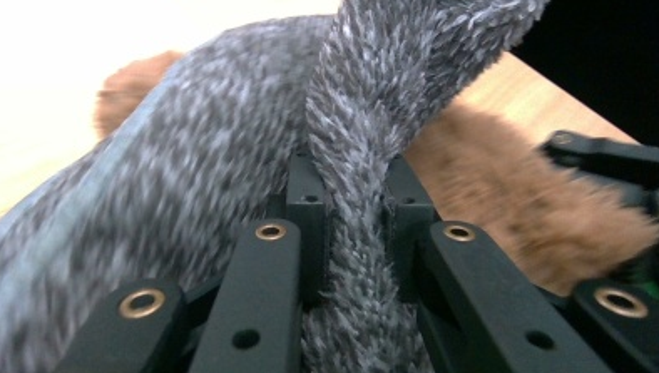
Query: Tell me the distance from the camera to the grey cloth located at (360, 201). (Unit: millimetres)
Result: 89
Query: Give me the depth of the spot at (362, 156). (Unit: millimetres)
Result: 93
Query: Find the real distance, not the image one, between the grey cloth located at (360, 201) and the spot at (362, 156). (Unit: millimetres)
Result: 12
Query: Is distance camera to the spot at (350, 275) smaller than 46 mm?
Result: No.
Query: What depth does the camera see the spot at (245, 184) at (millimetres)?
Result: 103
